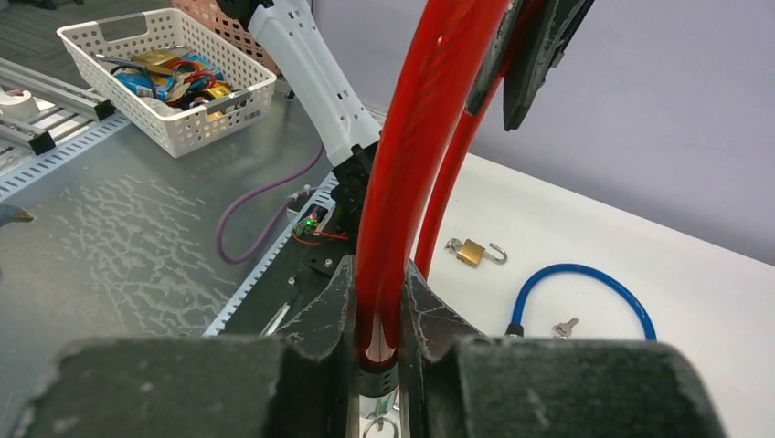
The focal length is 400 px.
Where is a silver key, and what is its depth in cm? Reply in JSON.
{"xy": [560, 328], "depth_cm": 52.2}
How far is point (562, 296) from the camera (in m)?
0.561
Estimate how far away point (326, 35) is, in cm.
74.4
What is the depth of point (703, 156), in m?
0.642
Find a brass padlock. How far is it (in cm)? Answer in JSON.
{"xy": [469, 251], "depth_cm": 57.4}
